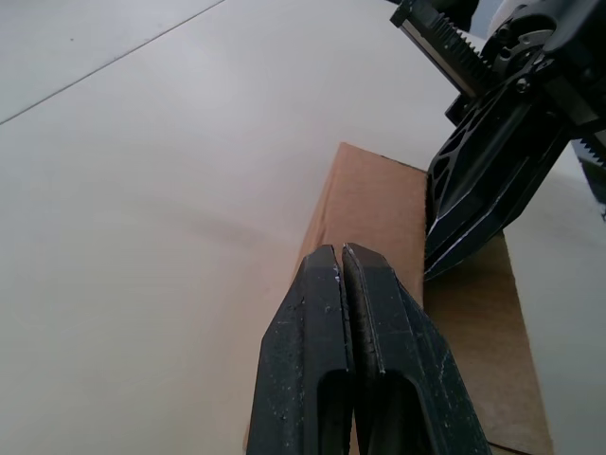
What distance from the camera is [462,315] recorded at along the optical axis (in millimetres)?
108

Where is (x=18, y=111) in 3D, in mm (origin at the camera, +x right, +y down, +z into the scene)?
(-161, -64, 207)

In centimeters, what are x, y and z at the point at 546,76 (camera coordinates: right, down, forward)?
(7.4, -4.6, 11.3)

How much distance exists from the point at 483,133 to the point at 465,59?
0.038 metres

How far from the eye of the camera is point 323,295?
69 mm

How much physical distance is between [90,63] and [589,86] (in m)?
0.278

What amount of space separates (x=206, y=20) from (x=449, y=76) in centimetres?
25.9

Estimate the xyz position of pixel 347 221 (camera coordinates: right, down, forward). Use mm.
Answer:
(13, -1, 114)

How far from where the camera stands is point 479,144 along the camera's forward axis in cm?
11.9

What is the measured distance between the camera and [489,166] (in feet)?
0.374

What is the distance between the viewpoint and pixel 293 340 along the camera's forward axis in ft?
0.205

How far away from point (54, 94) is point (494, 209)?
24.9 centimetres

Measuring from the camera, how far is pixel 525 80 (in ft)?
0.381

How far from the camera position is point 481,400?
0.094 m

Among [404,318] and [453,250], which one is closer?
[404,318]

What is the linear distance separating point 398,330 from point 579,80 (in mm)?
103

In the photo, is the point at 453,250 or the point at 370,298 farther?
the point at 453,250

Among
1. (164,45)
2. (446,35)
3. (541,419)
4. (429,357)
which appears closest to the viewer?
(429,357)

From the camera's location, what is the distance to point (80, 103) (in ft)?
0.727

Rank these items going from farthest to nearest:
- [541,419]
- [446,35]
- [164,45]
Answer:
1. [164,45]
2. [446,35]
3. [541,419]

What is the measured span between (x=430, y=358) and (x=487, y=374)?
5.0 cm

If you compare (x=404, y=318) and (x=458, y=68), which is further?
(x=458, y=68)

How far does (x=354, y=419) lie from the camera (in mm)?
64
